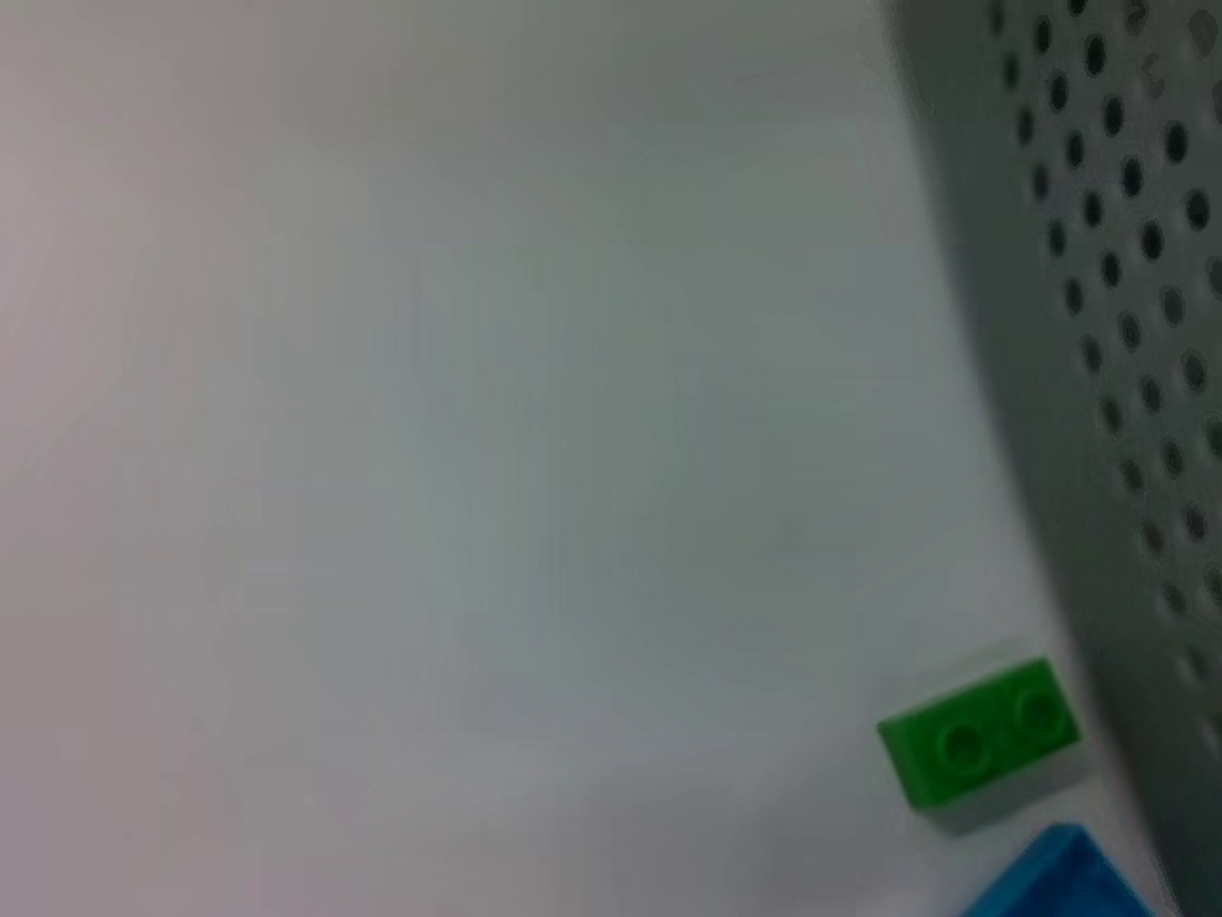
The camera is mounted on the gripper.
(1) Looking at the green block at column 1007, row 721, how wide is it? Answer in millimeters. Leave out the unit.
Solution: 16
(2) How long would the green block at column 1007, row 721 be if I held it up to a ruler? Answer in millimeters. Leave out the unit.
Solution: 33
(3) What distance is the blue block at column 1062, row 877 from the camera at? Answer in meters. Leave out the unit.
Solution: 0.203
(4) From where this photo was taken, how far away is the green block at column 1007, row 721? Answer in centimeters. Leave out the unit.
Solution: 20.6
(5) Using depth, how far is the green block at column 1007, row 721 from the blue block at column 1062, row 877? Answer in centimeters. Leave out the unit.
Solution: 2.8
